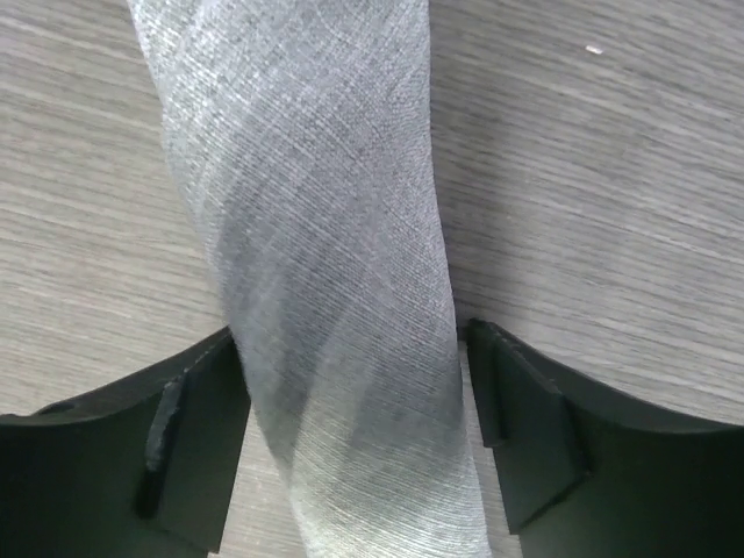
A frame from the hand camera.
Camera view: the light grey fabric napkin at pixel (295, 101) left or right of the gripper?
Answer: left
